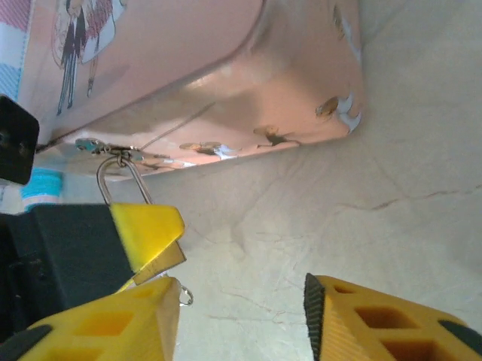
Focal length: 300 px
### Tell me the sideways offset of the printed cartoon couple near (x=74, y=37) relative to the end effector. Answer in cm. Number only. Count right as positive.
-10.5

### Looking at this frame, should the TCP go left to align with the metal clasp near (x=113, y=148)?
yes

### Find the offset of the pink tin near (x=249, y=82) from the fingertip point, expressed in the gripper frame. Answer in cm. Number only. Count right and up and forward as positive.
(0.2, 5.8, 3.6)

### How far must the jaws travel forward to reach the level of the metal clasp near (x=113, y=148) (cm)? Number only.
10.0

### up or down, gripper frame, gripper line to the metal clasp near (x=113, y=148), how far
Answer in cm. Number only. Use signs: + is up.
1.2

